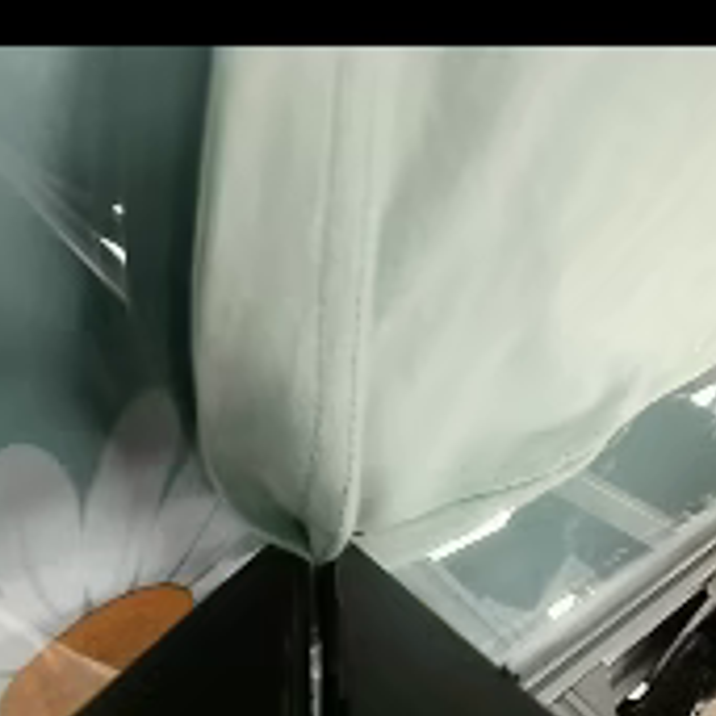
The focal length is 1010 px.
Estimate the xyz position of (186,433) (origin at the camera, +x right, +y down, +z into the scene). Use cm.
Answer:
(-2.5, 1.1, 14.3)

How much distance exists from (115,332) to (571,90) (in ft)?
0.257

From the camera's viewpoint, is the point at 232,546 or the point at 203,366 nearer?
the point at 203,366

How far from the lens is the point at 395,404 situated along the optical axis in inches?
6.93

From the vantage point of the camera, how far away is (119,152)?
10.6 centimetres

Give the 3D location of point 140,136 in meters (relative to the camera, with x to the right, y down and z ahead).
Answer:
(-0.023, -0.023, 0.107)

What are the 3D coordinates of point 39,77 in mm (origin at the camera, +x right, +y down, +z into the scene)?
(-30, -26, 94)

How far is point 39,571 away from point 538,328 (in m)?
0.106

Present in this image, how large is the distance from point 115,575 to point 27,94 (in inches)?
3.27

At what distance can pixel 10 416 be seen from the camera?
11.8cm

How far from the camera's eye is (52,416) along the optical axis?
12.3 cm

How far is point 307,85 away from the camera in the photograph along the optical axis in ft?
0.383

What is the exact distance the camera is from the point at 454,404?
19.2 cm

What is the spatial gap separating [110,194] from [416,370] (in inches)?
3.04

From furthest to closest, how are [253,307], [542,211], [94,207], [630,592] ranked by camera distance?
[630,592]
[542,211]
[253,307]
[94,207]

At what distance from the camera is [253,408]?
14.5 cm

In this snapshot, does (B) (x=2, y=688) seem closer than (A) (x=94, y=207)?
No

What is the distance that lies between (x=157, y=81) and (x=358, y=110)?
2.9cm

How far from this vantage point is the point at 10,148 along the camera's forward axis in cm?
9.6

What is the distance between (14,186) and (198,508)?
7.2 cm

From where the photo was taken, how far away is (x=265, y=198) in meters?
0.122

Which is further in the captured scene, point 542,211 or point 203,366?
point 542,211

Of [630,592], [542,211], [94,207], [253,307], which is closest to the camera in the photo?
[94,207]
